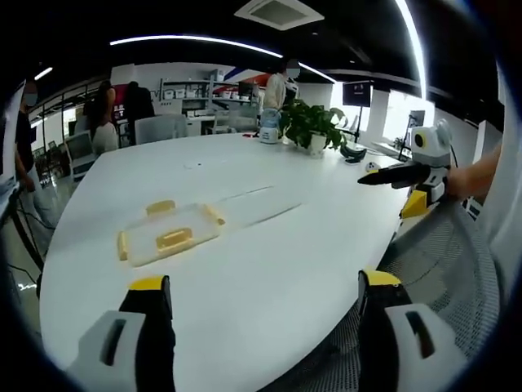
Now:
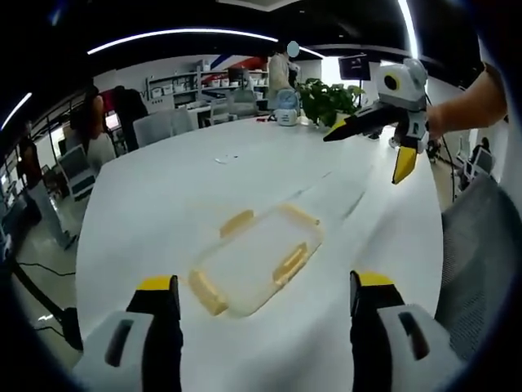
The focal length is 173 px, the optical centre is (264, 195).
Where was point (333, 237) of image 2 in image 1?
[228, 235]
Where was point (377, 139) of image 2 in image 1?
[355, 163]
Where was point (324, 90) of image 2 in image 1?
[303, 111]
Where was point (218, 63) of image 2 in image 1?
[233, 75]
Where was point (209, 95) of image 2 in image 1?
[219, 105]
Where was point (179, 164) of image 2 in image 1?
[156, 164]
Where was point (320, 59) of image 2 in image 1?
[332, 83]
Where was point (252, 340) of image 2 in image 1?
[130, 282]
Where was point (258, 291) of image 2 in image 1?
[150, 255]
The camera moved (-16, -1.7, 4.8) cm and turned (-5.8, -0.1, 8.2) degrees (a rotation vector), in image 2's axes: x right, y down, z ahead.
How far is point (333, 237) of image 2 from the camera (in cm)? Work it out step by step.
In image 1: (228, 235)
Lens distortion: too large to triangulate
Estimated depth ≈ 24.8 cm
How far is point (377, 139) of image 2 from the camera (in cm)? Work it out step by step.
In image 1: (355, 163)
Lens distortion: too large to triangulate
Estimated depth ≈ 77.1 cm
